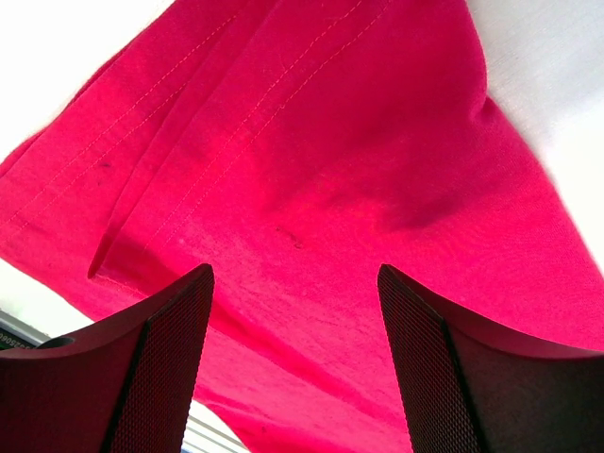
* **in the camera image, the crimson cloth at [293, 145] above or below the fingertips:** above
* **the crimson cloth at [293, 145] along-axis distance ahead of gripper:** 3.1 centimetres
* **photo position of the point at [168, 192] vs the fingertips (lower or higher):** higher
